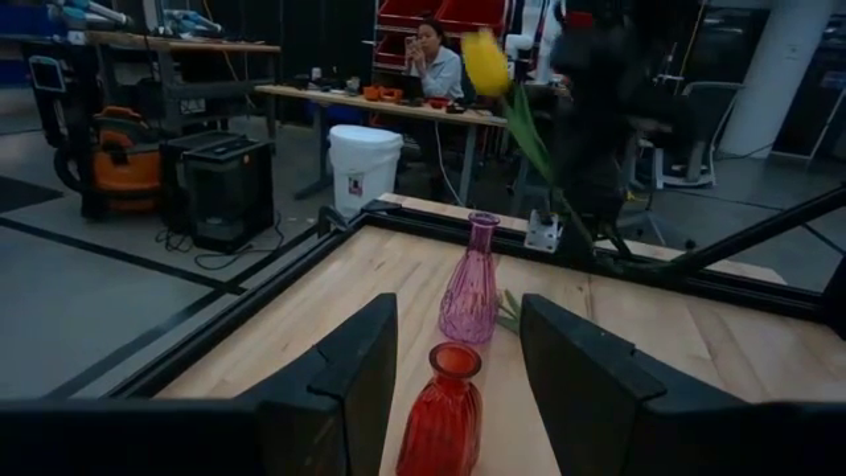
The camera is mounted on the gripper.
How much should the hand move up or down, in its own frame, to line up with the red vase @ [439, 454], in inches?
7.7 down
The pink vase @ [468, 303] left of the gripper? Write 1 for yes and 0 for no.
0
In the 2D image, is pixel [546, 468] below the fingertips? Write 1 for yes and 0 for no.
1
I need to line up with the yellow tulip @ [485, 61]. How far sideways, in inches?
1.5 right
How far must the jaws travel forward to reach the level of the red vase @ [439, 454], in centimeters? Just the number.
14.3
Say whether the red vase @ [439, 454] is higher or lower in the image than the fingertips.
lower
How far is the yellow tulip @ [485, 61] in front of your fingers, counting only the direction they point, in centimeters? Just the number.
28.5
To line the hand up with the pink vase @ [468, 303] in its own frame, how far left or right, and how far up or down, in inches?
1.5 right, then 6.9 down
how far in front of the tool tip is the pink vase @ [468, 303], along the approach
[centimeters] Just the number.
33.6
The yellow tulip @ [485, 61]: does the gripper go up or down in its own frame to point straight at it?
up
